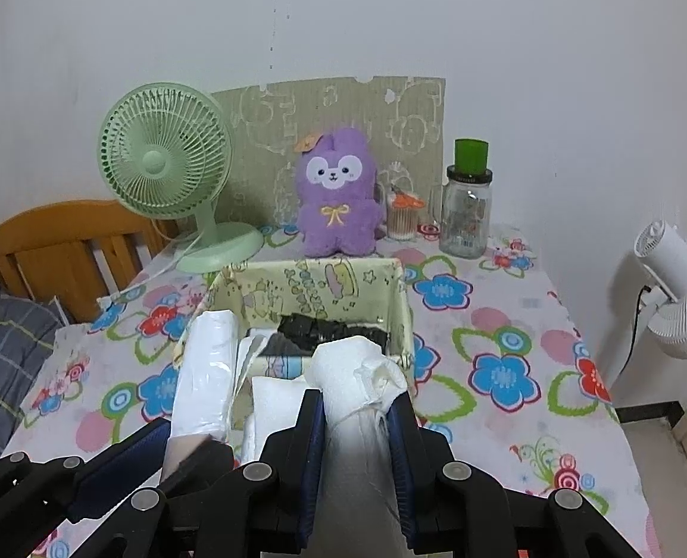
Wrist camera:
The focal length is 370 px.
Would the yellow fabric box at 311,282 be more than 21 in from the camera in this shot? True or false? false
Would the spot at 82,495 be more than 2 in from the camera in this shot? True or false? true
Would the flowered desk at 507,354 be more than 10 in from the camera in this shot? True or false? true
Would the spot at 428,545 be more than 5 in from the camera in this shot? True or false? false
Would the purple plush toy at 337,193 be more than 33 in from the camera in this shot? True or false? false
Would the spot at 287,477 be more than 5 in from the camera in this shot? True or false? false
